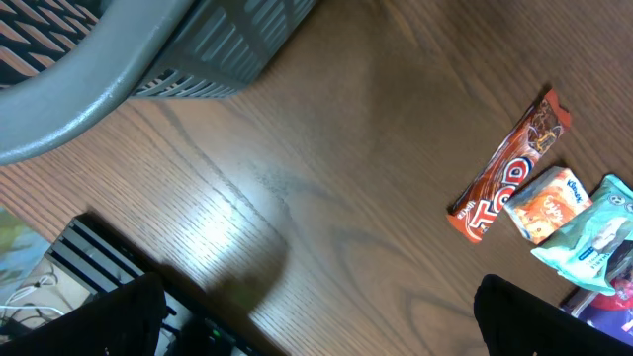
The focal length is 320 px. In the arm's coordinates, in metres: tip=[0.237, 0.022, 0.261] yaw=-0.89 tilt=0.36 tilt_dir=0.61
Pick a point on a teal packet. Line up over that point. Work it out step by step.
Teal packet: at (577, 251)
Spot straight below the gripper: (311, 184)
Error right in the image ≈ 0.282 m
Error up in the image ≈ -0.064 m
Image right, in the arm's axes = (cos(yaw), sin(yaw)) = (cos(-0.89), sin(-0.89)) = (0.629, -0.777)
Image up, in the arm's axes = (-sin(yaw), cos(yaw)) = (0.777, 0.629)
Move = error right × image right + error up × image up = 0.282 × (0.629, -0.777) + (-0.064) × (0.777, 0.629) = (0.128, -0.259) m
Target = tip + move = (0.237, 0.022) + (0.128, -0.259) = (0.365, -0.237) m
Length of the move = √(0.128² + (-0.259)²) = 0.289 m
Already lined up (within 0.02 m)? 0.289 ≥ 0.02, so no
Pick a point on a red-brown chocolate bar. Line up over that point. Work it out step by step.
Red-brown chocolate bar: at (544, 123)
Spot straight below the gripper: (311, 184)
Error right in the image ≈ 0.246 m
Error up in the image ≈ 0.071 m
Image right, in the arm's axes = (cos(yaw), sin(yaw)) = (cos(-0.89), sin(-0.89)) = (0.629, -0.777)
Image up, in the arm's axes = (-sin(yaw), cos(yaw)) = (0.777, 0.629)
Move = error right × image right + error up × image up = 0.246 × (0.629, -0.777) + 0.071 × (0.777, 0.629) = (0.210, -0.146) m
Target = tip + move = (0.237, 0.022) + (0.210, -0.146) = (0.447, -0.124) m
Length of the move = √(0.210² + (-0.146)²) = 0.256 m
Already lined up (within 0.02 m)? 0.256 ≥ 0.02, so no
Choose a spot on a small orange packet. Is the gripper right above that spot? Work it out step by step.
Small orange packet: at (552, 199)
Spot straight below the gripper: (311, 184)
Error right in the image ≈ 0.253 m
Error up in the image ≈ -0.009 m
Image right, in the arm's axes = (cos(yaw), sin(yaw)) = (cos(-0.89), sin(-0.89)) = (0.629, -0.777)
Image up, in the arm's axes = (-sin(yaw), cos(yaw)) = (0.777, 0.629)
Move = error right × image right + error up × image up = 0.253 × (0.629, -0.777) + (-0.009) × (0.777, 0.629) = (0.152, -0.202) m
Target = tip + move = (0.237, 0.022) + (0.152, -0.202) = (0.389, -0.180) m
Length of the move = √(0.152² + (-0.202)²) = 0.253 m
Lined up (within 0.02 m)? 0.253 ≥ 0.02, so no
